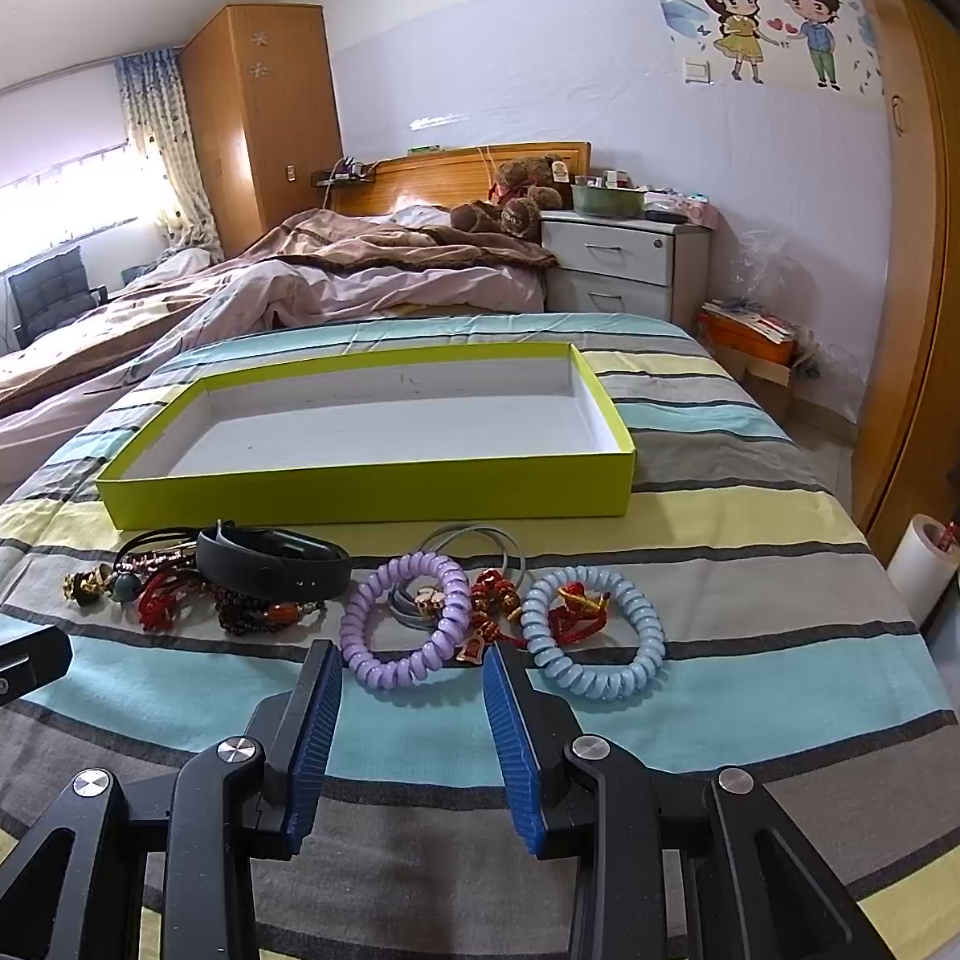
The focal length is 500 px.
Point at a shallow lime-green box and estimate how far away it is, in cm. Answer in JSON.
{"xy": [472, 432], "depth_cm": 28.4}
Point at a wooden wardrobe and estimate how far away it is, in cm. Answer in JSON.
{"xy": [267, 124], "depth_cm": 176.1}
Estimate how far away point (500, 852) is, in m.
0.111
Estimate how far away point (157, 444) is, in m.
0.295
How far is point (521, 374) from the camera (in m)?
0.320
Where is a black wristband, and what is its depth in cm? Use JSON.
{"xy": [262, 562], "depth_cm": 16.0}
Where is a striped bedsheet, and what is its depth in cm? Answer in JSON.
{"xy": [414, 914], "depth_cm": 9.9}
